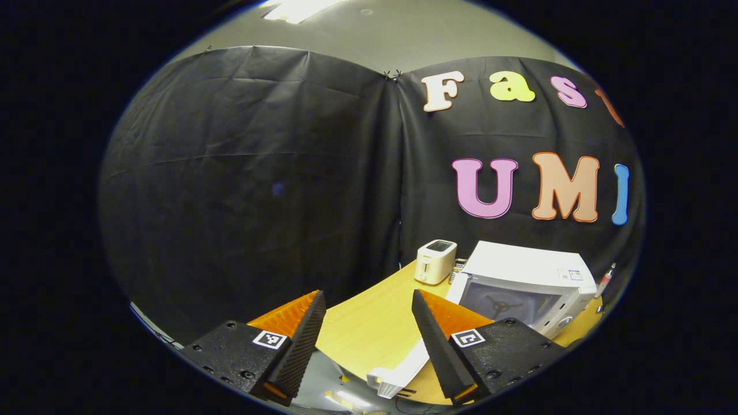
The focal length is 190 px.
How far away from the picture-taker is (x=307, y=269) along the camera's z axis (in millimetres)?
695

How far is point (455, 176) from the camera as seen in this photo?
80.2 centimetres

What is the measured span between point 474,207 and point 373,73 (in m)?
1.068

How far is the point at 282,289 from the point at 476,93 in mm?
1348

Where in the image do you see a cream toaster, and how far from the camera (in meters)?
(435,260), 0.639 meters

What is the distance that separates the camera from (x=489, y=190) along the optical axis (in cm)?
68.6

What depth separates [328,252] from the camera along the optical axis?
29.90 inches

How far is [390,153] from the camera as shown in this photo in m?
0.938

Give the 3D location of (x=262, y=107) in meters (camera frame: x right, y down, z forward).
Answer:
(-0.411, -0.456, 0.512)

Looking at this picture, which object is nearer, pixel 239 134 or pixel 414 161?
pixel 239 134

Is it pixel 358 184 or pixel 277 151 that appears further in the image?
pixel 358 184

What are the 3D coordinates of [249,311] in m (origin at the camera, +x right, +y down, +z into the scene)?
(-0.479, 0.458, 0.521)

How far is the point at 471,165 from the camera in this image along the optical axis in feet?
2.405

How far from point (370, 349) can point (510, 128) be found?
3.427 feet

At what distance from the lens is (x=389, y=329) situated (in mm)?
435

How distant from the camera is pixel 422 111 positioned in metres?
0.866

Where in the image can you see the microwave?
(524,282)

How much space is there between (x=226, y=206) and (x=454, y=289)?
701 millimetres

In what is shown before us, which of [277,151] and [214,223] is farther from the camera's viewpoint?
[277,151]
